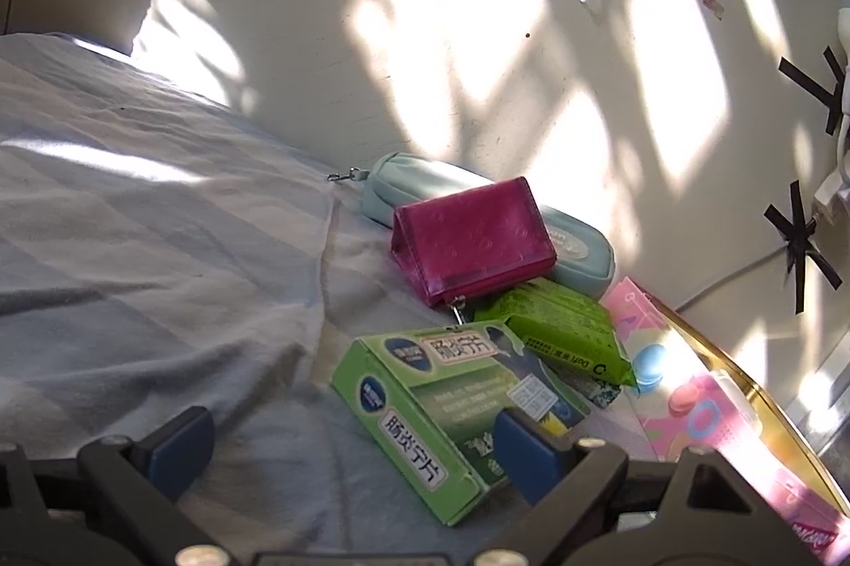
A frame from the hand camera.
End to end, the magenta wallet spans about 105 mm.
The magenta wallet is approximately 69 mm in width.
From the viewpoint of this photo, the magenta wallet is 322 mm away.
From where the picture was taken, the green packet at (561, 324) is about 315 mm away.
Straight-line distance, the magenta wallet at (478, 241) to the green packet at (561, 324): 78 mm.
